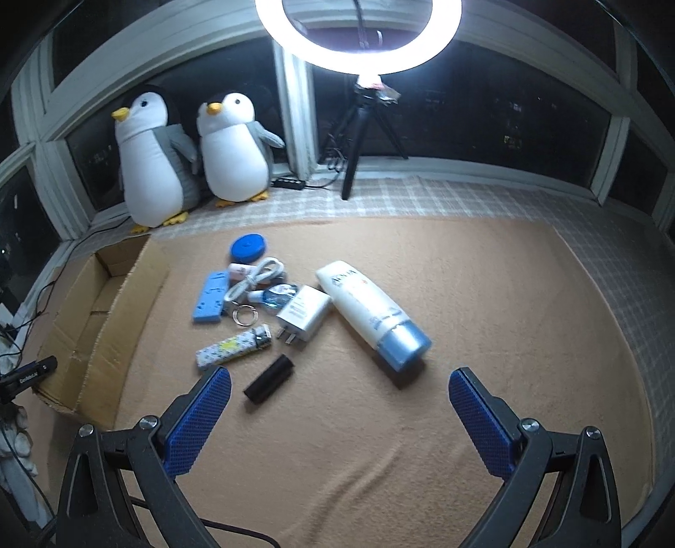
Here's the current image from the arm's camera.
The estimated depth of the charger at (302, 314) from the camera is 24 centimetres.
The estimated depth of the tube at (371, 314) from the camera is 23 centimetres.
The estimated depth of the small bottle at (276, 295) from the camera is 27 centimetres.
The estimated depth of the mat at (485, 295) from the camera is 27 centimetres.
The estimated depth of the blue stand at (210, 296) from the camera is 29 centimetres.
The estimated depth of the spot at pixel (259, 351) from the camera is 24 centimetres.
